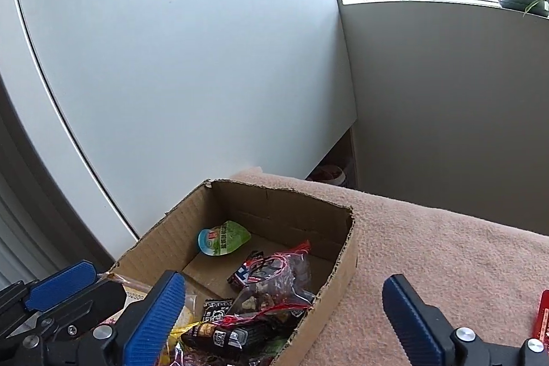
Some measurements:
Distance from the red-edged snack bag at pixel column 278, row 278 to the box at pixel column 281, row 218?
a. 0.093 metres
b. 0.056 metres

a

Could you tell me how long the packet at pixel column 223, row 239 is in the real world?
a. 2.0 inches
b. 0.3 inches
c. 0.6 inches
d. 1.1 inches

a

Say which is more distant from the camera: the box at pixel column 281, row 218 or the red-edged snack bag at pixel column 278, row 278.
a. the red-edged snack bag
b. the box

b

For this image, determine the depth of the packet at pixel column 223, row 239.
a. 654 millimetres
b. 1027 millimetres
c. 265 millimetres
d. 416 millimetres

c

